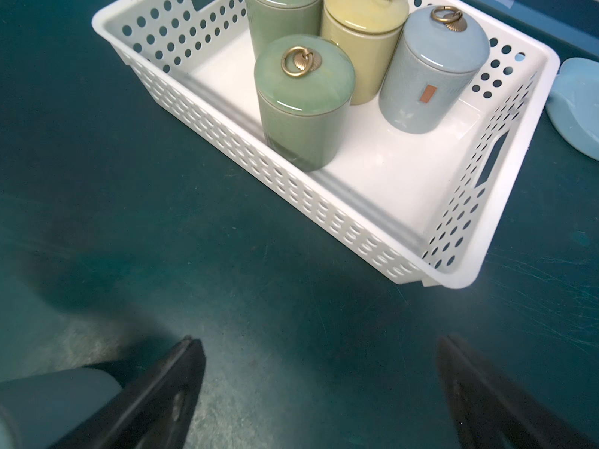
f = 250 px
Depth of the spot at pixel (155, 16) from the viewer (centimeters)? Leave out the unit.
24.1
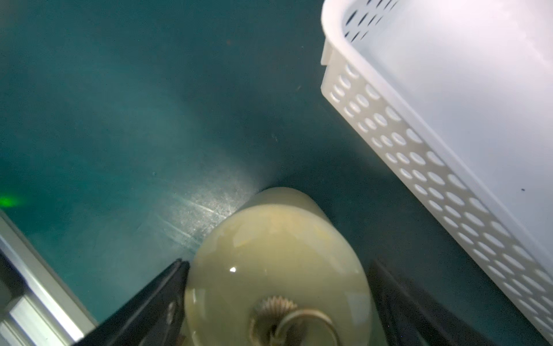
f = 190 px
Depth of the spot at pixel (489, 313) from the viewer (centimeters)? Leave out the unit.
16.0
